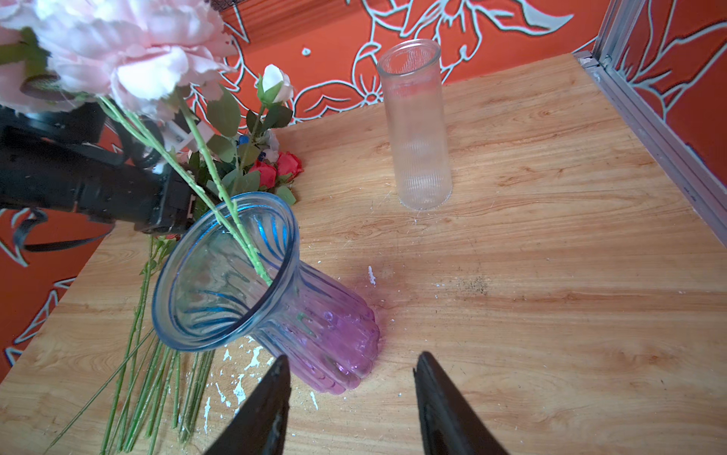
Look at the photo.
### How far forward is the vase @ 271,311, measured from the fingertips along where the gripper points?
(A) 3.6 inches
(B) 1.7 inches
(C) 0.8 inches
B

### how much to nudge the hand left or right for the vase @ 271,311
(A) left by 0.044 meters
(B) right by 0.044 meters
A

